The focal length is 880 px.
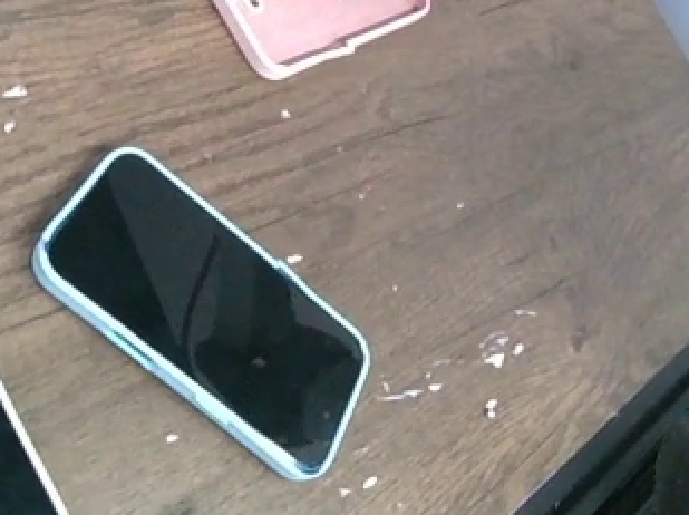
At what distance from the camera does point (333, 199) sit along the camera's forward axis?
0.444 metres

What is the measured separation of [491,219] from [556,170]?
0.270 feet

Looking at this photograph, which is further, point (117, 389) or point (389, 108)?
point (389, 108)

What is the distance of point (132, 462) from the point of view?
0.335 metres

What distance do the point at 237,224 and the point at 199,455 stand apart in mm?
106

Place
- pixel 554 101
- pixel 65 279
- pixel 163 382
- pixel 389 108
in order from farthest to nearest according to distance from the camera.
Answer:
pixel 554 101
pixel 389 108
pixel 163 382
pixel 65 279

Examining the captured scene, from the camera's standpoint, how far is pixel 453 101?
0.531m

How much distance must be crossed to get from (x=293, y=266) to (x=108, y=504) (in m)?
0.140

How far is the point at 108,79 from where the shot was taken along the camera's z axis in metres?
0.382

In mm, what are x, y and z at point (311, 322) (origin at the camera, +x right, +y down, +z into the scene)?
(-16, 28, 395)

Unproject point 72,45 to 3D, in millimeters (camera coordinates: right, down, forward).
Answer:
(-122, -95, 376)

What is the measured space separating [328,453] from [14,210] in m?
0.164

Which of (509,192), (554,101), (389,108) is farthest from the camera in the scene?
(554,101)

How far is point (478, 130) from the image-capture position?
1.758ft

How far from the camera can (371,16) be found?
0.505 meters

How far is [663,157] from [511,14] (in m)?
0.158

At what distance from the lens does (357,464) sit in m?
0.402

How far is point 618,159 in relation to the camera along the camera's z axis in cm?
62.0

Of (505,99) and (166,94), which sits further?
(505,99)

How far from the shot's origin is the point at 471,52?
0.559 meters

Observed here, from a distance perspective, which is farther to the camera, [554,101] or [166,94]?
[554,101]

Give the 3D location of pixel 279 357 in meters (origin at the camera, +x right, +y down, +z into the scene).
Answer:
(-0.028, 0.042, 0.379)

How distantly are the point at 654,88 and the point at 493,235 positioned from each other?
0.856 feet
